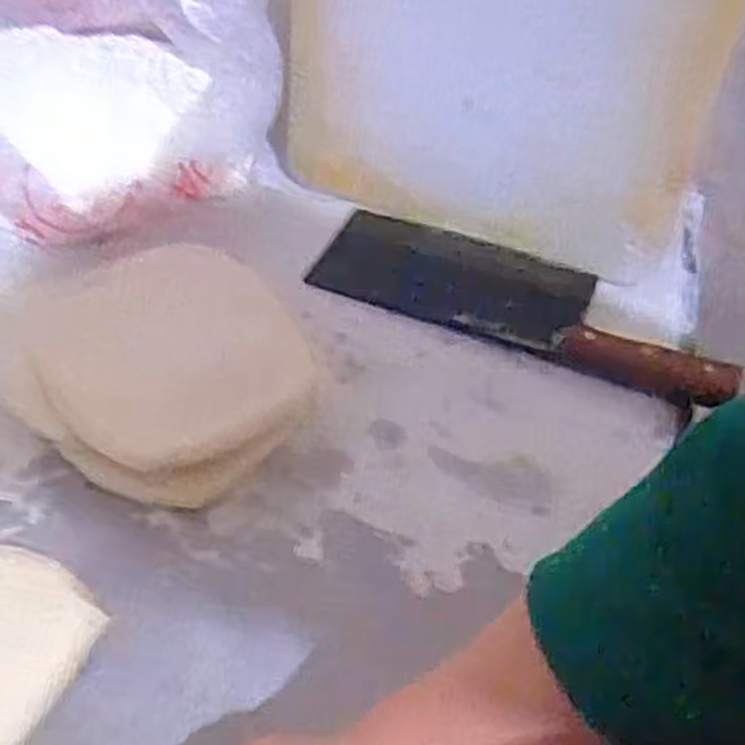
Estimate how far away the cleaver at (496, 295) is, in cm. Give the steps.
Edges: (329, 242), (743, 374)
Physical size ~ 30.5 cm
Size in the image = sqrt((743 - 329)**2 + (374 - 242)**2) = 435 px
Focal length ~ 940 px
Depth = focal length * physical size / size in the image = 940 * 30.5 / 435 = 65.9 cm
